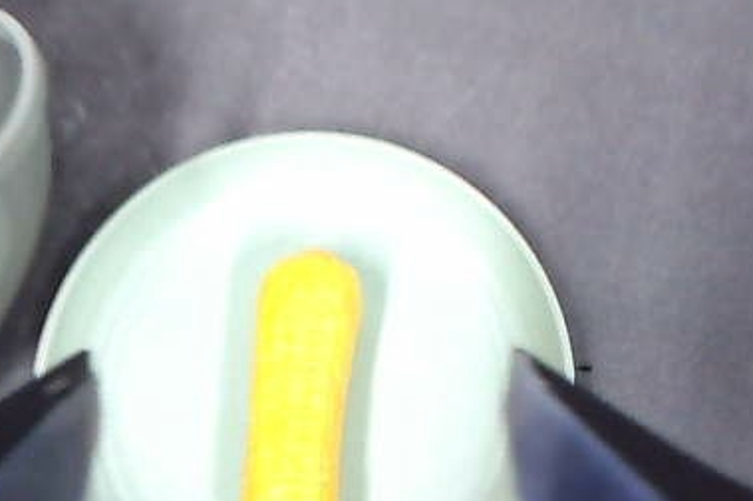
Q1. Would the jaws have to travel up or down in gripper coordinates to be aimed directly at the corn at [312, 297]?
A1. Move the gripper down.

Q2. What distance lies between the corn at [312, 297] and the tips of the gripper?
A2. It measures 19.4 centimeters.

